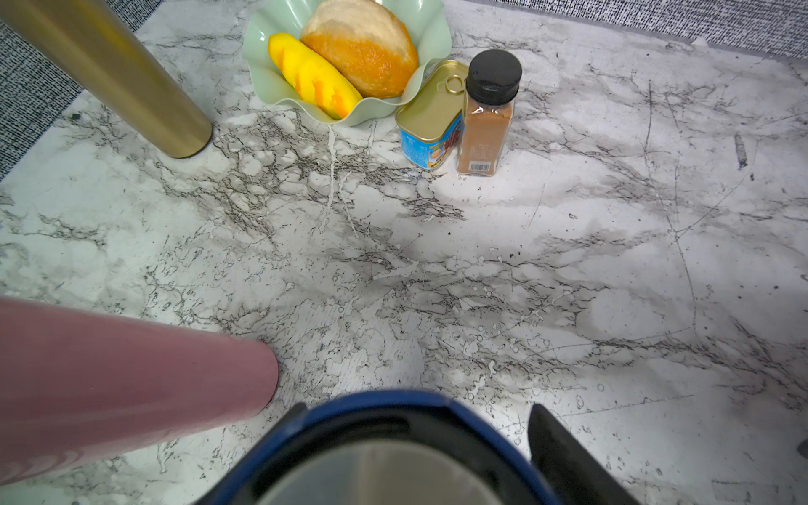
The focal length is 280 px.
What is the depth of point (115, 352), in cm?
12.4
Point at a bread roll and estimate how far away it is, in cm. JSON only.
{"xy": [354, 32], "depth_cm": 29.1}
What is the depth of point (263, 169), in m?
0.321
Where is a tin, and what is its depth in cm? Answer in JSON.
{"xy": [430, 118], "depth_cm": 27.5}
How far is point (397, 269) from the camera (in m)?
0.275
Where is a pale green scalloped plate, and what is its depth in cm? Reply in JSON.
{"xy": [284, 19], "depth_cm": 33.3}
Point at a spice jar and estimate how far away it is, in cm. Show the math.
Location: (495, 69)
Opposite edges: (464, 108), (511, 118)
Size in the image = √((511 − 464)² + (118 − 108)²) = 48 px
Physical size ≈ 3.9 cm
Distance = focal length × physical size ÷ size in the image = 280 × 3.9 ÷ 48 = 22.8 cm
